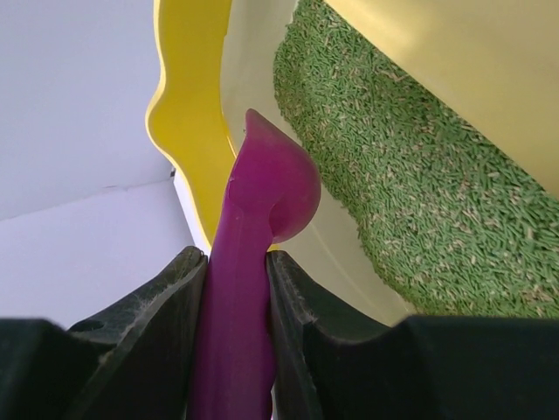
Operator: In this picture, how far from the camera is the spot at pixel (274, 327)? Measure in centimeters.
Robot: 10.6 cm.
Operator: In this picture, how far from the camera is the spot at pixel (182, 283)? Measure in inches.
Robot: 3.9 in.
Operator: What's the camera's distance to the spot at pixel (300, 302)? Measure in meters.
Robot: 0.091 m.
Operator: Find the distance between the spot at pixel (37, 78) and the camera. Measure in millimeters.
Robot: 548 mm.
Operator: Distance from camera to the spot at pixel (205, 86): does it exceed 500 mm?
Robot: No.
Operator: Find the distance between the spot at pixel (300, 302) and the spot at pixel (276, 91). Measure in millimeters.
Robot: 332 mm.
